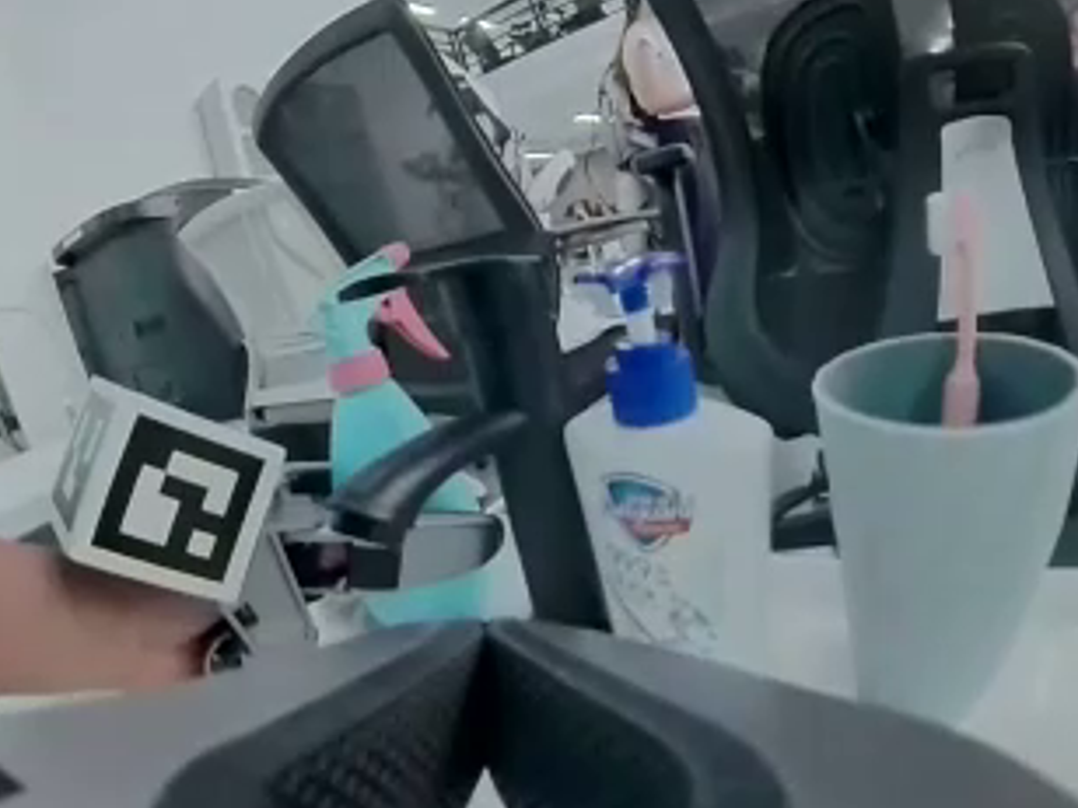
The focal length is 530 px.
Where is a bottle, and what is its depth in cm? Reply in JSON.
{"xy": [670, 466], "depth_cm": 16.1}
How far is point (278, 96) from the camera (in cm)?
72.3
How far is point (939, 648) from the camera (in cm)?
12.3
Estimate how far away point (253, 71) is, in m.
2.703
